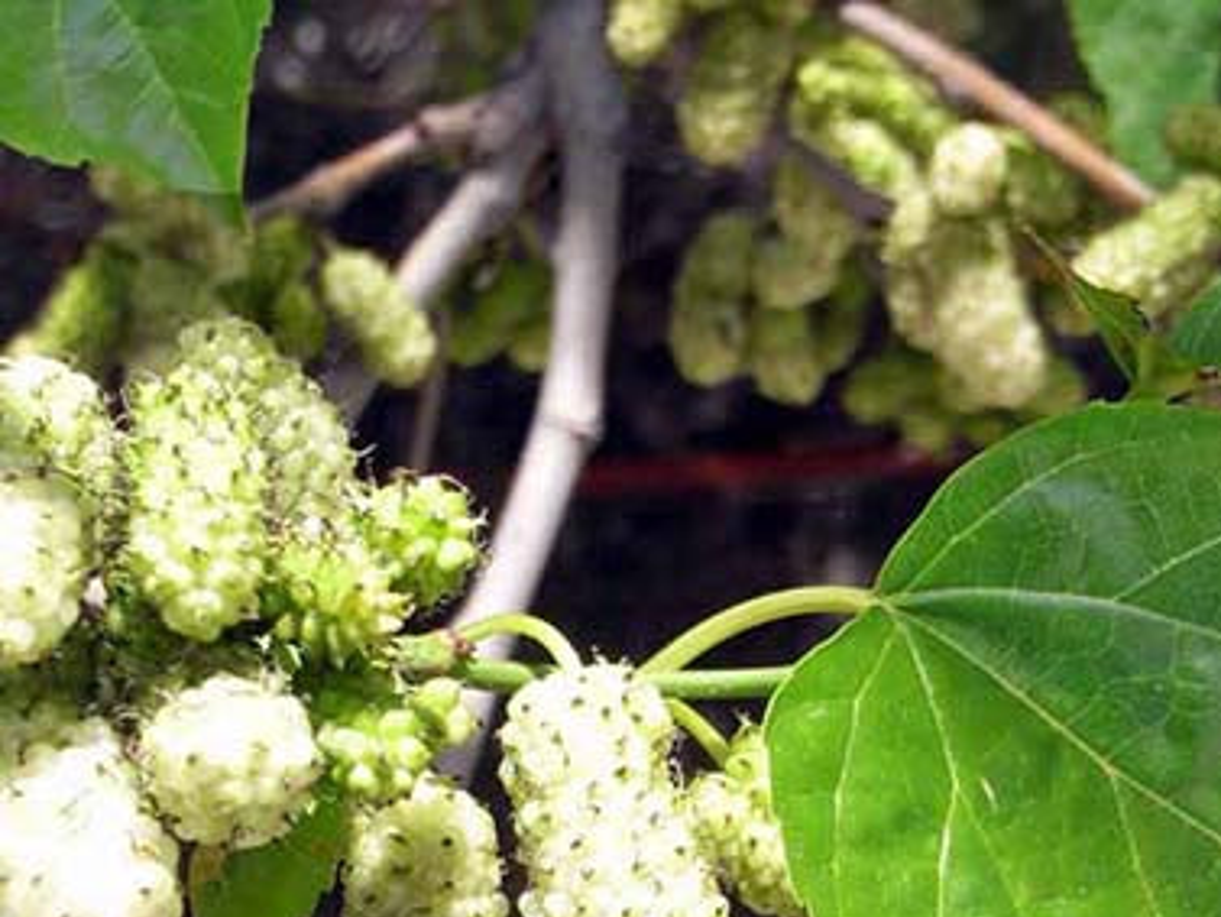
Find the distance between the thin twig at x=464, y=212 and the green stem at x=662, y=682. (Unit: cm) 10.4 centimetres
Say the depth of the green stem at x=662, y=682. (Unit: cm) 22.2 centimetres
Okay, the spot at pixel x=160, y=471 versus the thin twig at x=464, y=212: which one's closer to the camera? the spot at pixel x=160, y=471
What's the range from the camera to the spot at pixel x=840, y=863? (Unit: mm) 214 millimetres
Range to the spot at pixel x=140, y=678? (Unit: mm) 205 millimetres
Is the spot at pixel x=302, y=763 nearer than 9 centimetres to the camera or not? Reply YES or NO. NO
